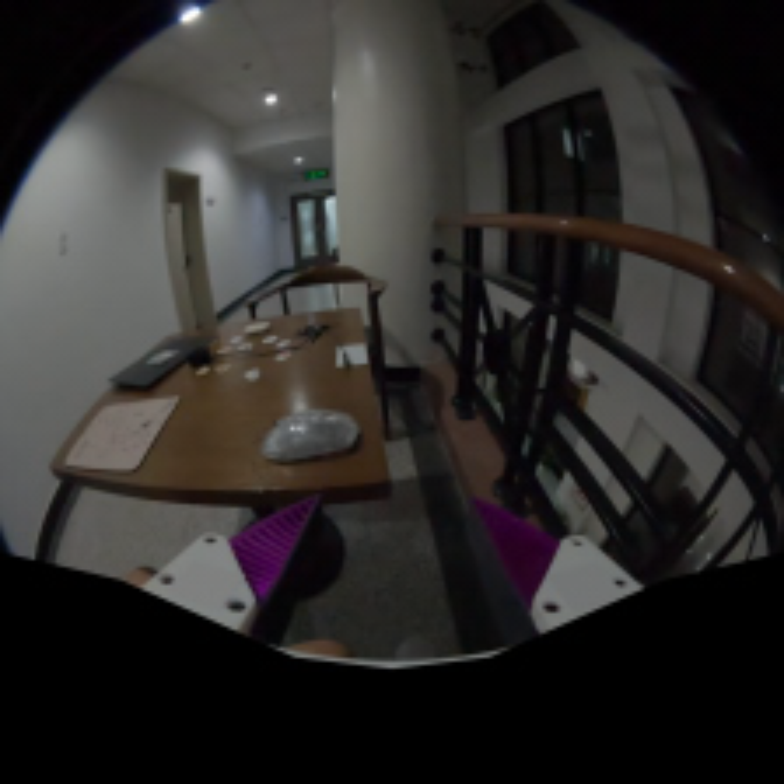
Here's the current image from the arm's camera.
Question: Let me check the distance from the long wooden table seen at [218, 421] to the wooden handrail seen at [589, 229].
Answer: 27.2 inches

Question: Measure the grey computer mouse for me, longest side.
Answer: 4.9 inches

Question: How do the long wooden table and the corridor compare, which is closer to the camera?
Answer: the long wooden table

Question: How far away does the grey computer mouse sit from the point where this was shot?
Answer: 14.8 inches

